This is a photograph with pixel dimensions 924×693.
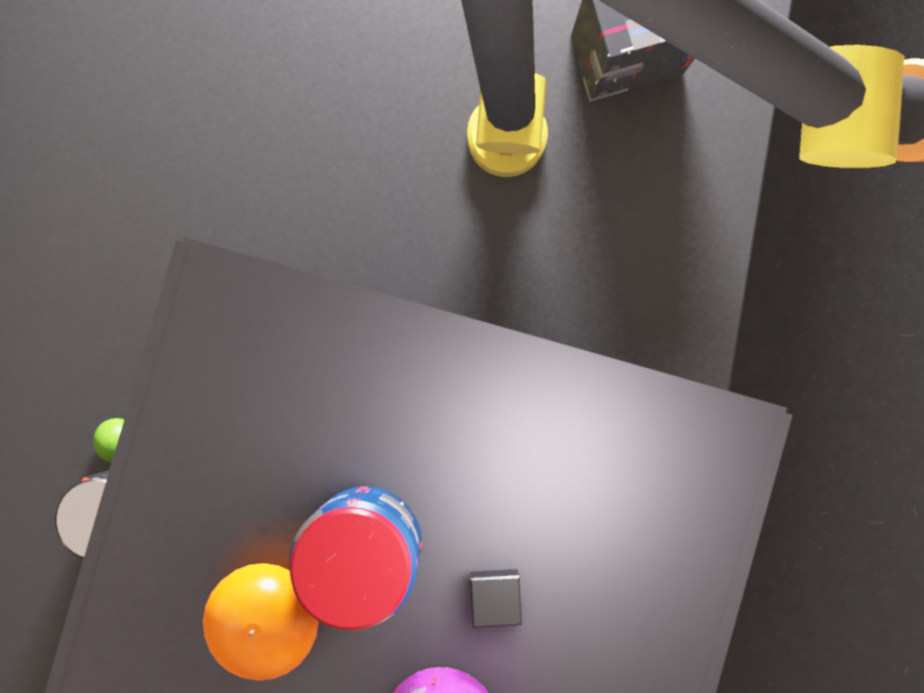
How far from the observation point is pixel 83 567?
2.723 feet

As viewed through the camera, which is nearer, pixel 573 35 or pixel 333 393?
pixel 333 393

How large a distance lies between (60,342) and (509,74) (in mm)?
588

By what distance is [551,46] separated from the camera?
1.288 metres

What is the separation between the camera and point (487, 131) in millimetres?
1140

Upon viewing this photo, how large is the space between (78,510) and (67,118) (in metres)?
0.405

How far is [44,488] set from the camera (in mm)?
1276

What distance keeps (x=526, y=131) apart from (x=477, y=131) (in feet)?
0.155

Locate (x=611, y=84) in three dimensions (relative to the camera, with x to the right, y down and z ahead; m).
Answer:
(0.142, -0.249, 1.230)

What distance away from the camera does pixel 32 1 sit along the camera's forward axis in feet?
4.229

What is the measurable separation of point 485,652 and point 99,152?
707 millimetres

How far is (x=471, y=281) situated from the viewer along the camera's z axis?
1282mm

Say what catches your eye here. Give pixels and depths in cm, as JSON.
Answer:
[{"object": "box", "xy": [621, 52], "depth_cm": 111.2}]

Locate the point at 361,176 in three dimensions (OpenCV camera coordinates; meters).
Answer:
(-0.100, -0.169, 1.284)

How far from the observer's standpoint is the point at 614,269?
4.205ft

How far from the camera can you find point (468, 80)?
128.7cm

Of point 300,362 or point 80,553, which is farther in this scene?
point 80,553

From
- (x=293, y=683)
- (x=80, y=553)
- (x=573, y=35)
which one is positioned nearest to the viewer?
(x=293, y=683)
